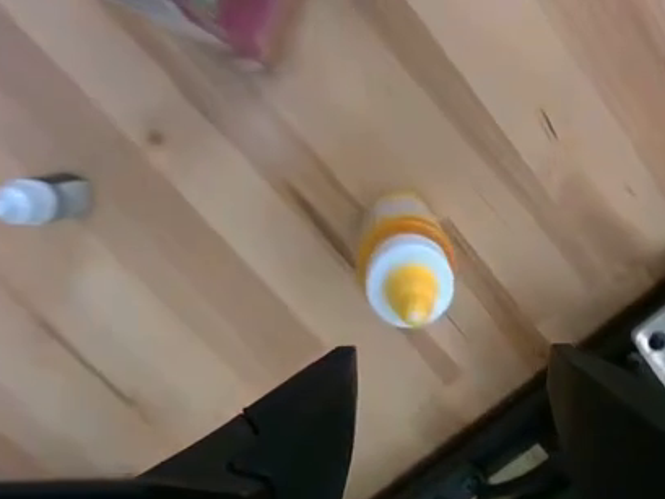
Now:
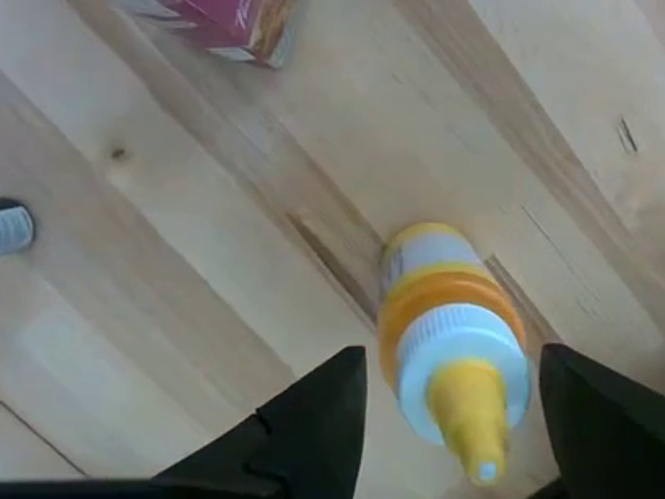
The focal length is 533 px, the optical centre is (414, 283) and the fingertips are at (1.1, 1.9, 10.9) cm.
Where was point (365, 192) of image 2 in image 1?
[347, 169]
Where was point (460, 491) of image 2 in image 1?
[428, 411]
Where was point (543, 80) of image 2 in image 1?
[483, 83]
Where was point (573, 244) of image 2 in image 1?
[510, 211]
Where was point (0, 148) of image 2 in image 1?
[65, 131]
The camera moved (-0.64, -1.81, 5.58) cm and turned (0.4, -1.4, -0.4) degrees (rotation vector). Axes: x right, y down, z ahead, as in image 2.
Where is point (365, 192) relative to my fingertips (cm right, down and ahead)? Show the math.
In image 1: (347, 169)
Lens distortion: small
Without the rotation = (347, 169) rotated by (-0.4, 1.4, 0.4) degrees = (361, 173)
Parallax in y = 173 - 192 = -19 px
Pixels from centre = 173 - 283 = -110 px
Depth = (focal length * move down - pixels from centre * move ahead) / parallax = (533 * (-1.81) - (-110) * 5.58) / (-19) = (-964.73 - (-613.8)) / (-19) = -350.93 / (-19) = 18.5 cm
Right of the camera = (x - centre x) * depth / focal length = (365 - 414) * 18.5 / 533 = -1.7 cm
Down from the camera = (y - centre y) * depth / focal length = (192 - 283) * 18.5 / 533 = -3.2 cm
From the fingertips = (right, down, depth) - fingertips = (-1.7, -3.2, 18.5) - (1.1, 1.9, 10.9) = (-2.8, -5.1, 7.6) cm
Is that point where the fingertips would close? no
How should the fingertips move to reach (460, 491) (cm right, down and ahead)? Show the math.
In image 1: (428, 411)
Lens distortion: small
Without the rotation = (428, 411) rotated by (-0.4, 1.4, 0.4) degrees = (440, 415)
Parallax in y = 415 - 491 = -76 px
Pixels from centre = 415 - 283 = 132 px
Depth = (focal length * move down - pixels from centre * move ahead) / parallax = (533 * (-1.81) - 132 * 5.58) / (-76) = (-964.73 - 736.56) / (-76) = -1701.29 / (-76) = 22.4 cm
Right of the camera = (x - centre x) * depth / focal length = (460 - 414) * 22.4 / 533 = 1.9 cm
Down from the camera = (y - centre y) * depth / focal length = (491 - 283) * 22.4 / 533 = 8.7 cm
From the fingertips = (right, down, depth) - fingertips = (1.9, 8.7, 22.4) - (1.1, 1.9, 10.9) = (0.8, 6.8, 11.5) cm
Is that point where the fingertips would close? no
